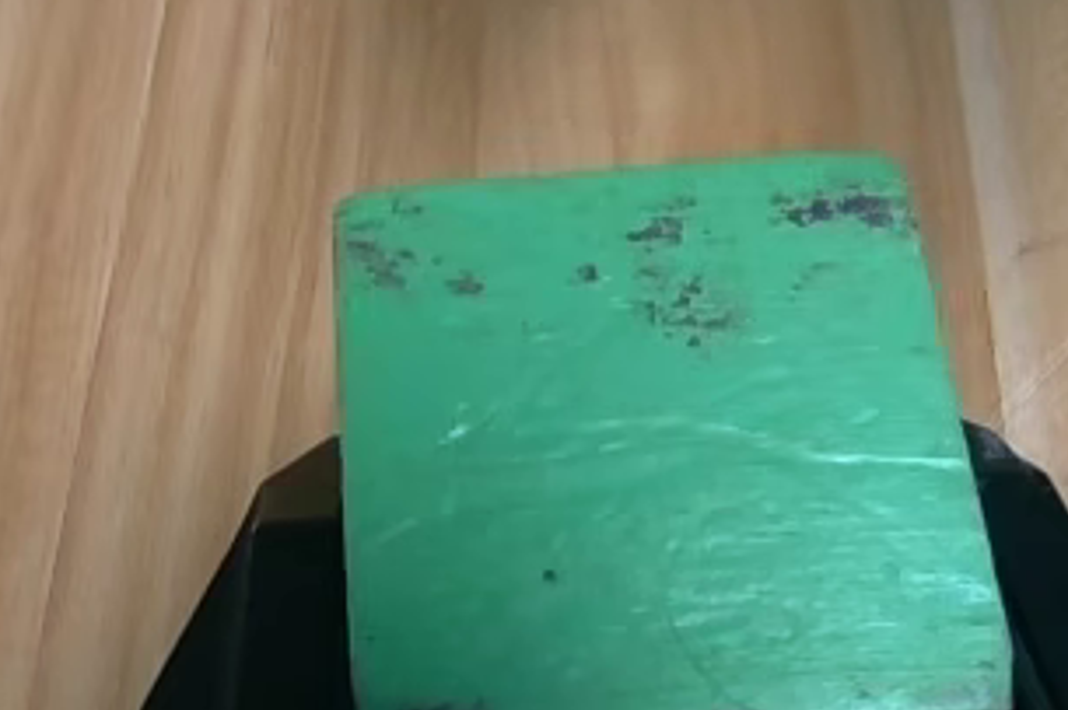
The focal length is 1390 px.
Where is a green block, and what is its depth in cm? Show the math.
Position in the image: (667, 557)
Endpoints: (348, 510), (965, 461)
Apparent size = sqrt((965 - 348)^2 + (510 - 461)^2) = 619 px
Physical size: about 4.3 cm
Depth = focal length * physical size / apparent size = 1390 * 4.3 / 619 = 9.7 cm
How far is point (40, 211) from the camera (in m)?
0.221
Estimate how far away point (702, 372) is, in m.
0.100
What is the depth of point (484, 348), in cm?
10.3
